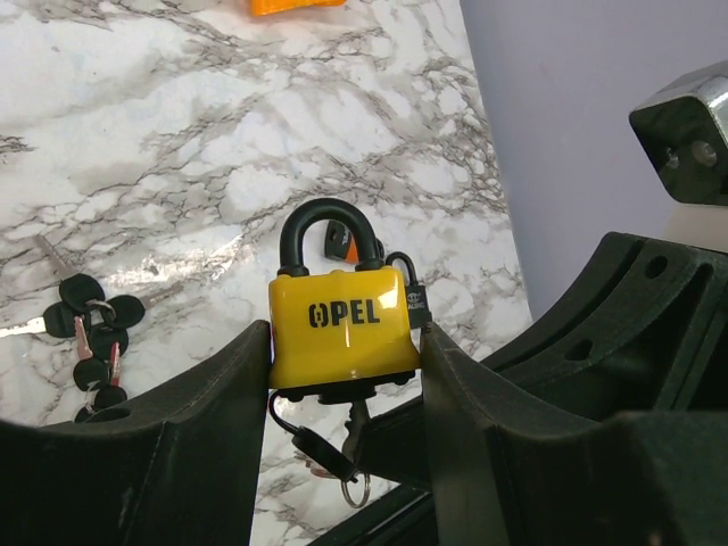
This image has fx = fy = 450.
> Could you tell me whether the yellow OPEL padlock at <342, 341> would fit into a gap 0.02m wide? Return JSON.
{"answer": false}
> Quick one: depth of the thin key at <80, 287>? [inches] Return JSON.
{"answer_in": 12.6}
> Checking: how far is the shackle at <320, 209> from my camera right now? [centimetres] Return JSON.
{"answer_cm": 15.0}
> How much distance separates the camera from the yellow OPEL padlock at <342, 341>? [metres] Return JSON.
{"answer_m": 0.134}
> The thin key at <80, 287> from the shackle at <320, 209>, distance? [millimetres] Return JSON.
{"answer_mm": 259}
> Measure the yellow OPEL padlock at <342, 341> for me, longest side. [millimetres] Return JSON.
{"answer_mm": 65}
